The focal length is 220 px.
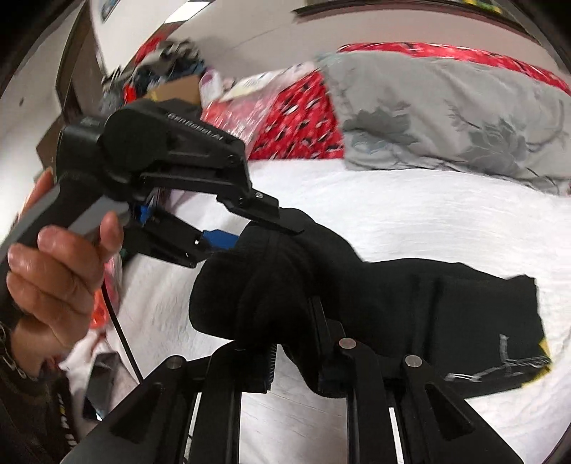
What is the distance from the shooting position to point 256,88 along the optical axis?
52.6 cm

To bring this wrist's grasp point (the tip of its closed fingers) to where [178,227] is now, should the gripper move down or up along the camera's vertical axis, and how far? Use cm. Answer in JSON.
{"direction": "up", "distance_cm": 4.8}

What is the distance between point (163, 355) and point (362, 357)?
285 mm

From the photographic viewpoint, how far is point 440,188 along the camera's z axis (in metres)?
0.32

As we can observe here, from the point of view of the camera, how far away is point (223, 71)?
0.69 metres

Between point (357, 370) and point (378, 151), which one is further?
point (378, 151)

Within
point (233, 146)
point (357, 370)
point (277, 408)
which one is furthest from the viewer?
point (277, 408)

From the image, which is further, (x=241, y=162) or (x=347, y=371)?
(x=241, y=162)

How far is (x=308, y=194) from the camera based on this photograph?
413 millimetres

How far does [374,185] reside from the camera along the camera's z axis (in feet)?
1.25

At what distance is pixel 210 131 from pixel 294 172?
1.449 ft

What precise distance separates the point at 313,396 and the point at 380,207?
0.28 metres

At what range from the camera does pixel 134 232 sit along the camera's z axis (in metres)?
0.12

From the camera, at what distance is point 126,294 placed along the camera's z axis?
1.166 feet

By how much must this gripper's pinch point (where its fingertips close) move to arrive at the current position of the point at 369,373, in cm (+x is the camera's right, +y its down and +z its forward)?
(2.3, 0.3, -7.2)

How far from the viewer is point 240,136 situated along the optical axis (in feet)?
1.90

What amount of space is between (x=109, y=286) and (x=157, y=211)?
375 millimetres

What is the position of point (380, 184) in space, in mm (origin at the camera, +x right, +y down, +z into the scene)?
(168, -113, 376)

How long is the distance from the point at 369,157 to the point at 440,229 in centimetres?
22.6

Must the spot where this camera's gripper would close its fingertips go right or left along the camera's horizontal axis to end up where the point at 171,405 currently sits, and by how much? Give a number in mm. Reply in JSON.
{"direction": "left", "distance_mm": 35}

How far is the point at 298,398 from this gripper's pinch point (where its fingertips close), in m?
0.12

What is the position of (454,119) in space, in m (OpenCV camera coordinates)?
(0.290, -0.221, 0.259)

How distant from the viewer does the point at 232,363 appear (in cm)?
6.5

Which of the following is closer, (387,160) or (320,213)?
(320,213)

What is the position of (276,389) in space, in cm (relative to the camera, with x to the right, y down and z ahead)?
(-1.4, 14.1, 18.2)

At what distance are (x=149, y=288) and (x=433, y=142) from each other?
601 millimetres

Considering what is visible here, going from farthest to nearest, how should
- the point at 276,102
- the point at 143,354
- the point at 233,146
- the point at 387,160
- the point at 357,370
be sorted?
the point at 276,102
the point at 387,160
the point at 143,354
the point at 233,146
the point at 357,370
